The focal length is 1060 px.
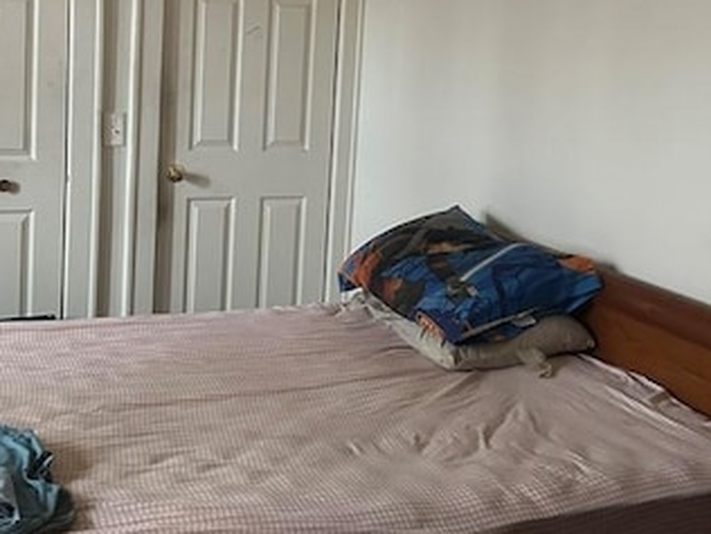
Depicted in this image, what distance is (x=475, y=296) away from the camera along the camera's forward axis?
2.64m

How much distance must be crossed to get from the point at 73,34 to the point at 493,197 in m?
1.51

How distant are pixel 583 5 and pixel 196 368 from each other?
137 centimetres

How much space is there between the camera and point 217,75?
3770 mm

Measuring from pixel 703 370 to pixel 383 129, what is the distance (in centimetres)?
176

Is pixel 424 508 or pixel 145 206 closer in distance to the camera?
pixel 424 508

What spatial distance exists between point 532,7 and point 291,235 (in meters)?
1.41

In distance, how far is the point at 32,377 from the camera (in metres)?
2.43

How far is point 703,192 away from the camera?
8.12 ft

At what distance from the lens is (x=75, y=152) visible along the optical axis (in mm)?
3590

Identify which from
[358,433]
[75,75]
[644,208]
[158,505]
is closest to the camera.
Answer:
[158,505]

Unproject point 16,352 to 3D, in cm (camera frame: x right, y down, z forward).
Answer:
(-83, 21, 259)

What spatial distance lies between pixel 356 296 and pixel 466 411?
0.85 metres

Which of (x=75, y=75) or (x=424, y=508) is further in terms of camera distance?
(x=75, y=75)

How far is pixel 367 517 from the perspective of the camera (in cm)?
186

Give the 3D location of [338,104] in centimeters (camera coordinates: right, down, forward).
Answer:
(-6, -61, 398)

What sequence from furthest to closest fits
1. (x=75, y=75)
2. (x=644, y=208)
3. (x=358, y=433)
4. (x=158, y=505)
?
(x=75, y=75), (x=644, y=208), (x=358, y=433), (x=158, y=505)

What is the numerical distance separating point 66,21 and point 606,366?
2.08 meters

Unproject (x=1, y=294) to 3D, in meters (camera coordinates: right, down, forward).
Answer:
(-1.22, 0.09, 3.60)

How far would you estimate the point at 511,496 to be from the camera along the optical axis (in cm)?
198

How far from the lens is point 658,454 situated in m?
2.17

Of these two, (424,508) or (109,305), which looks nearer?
(424,508)

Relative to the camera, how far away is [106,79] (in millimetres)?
3601
